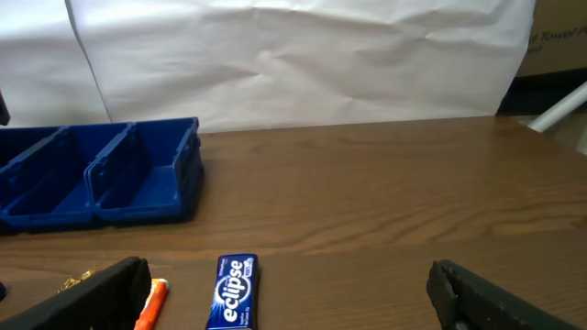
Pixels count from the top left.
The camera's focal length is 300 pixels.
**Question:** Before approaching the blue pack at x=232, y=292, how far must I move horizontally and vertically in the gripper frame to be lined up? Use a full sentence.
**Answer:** It's 5.4 centimetres to the left and 14.7 centimetres down in the gripper's frame.

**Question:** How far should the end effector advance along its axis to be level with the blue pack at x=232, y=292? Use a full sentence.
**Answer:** In the pointing direction, the distance still to close between the jaws and the blue pack at x=232, y=292 is 10.5 centimetres.

